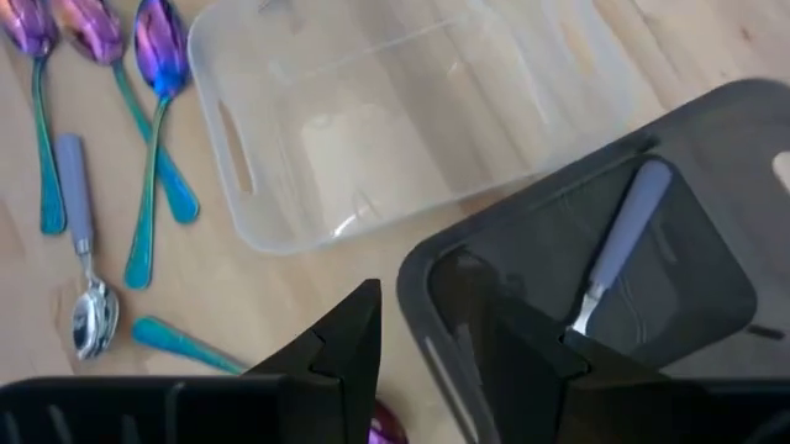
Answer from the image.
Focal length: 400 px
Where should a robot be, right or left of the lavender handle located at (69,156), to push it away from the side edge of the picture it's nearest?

Left

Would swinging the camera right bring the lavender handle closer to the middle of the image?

No

